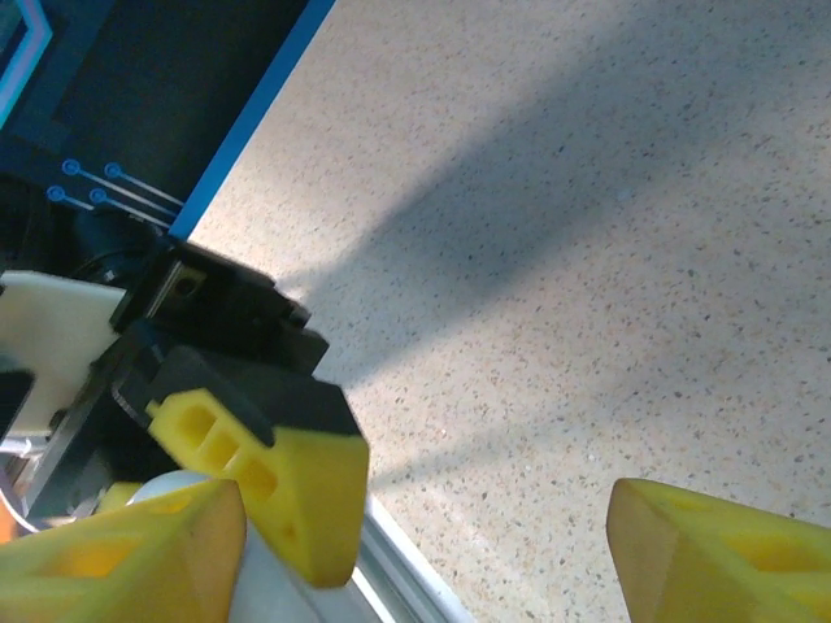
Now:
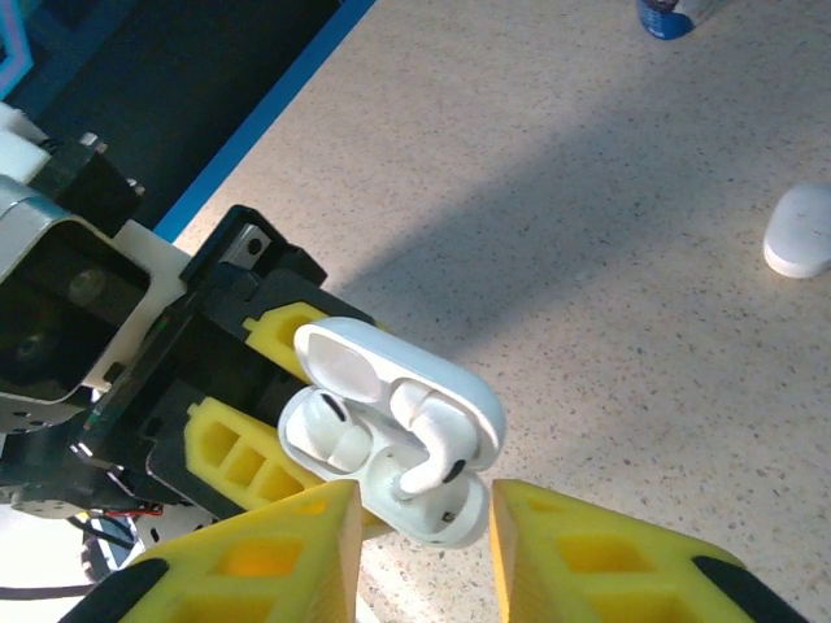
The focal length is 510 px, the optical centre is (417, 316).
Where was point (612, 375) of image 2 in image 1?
[660, 302]
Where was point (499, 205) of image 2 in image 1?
[530, 126]
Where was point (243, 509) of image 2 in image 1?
moved
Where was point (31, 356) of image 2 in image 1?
moved
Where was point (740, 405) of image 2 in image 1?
[810, 326]
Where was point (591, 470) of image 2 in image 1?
[638, 405]
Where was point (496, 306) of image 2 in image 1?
[531, 237]
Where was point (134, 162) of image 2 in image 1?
[163, 127]
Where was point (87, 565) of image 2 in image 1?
hidden
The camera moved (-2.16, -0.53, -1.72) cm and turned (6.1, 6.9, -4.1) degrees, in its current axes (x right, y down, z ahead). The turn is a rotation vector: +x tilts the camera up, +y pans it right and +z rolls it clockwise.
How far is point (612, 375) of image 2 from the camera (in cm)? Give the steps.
Match in image 1: (660, 302)
Lens distortion: small
Without the rotation = (660, 302) rotated by (-6.1, -6.9, 4.1) degrees = (588, 370)
Shift in x = 588 - 612 = -24 px
Pixels from centre = 588 - 417 = 171 px
Depth = (focal length × move right - pixels from centre × move ahead) / shift = (510 × (-2.16) - 171 × (-1.72)) / (-24) = (-1101.6 - (-294.12)) / (-24) = -807.48 / (-24) = 33.6 cm
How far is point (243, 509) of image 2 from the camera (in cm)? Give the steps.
Match in image 1: it moved, so can't triangulate
Depth ≈ 13.4 cm
